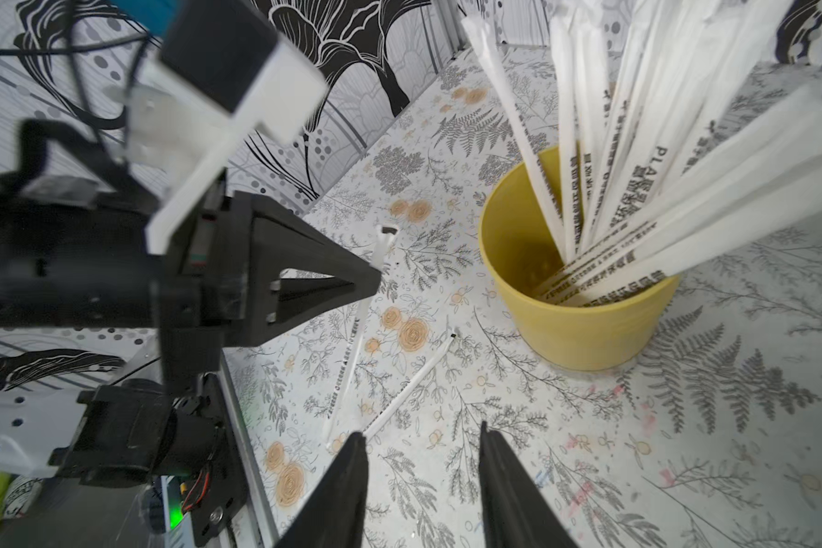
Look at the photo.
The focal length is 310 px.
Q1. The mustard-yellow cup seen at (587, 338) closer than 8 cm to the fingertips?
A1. Nope

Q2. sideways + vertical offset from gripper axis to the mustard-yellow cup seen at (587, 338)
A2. Right by 9.4 cm and down by 2.6 cm

